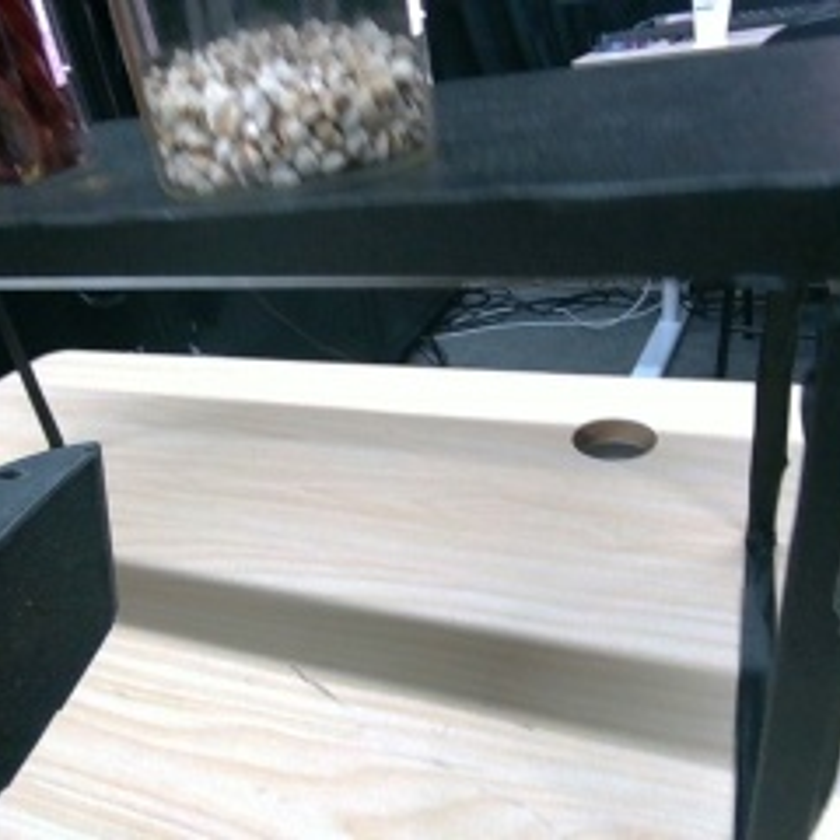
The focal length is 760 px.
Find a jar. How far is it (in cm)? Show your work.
Pixel: (281, 85)
Opposite edges: (139, 100), (428, 74)
Size in pixels = √((428 − 139)² + (100 − 74)²) = 290 px
Actual size ≈ 6.0 cm
Depth = focal length × actual size ÷ size in pixels = 760 × 6.0 ÷ 290 = 15.7 cm
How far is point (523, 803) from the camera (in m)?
0.263
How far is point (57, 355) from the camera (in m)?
0.731
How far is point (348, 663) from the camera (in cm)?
33.1
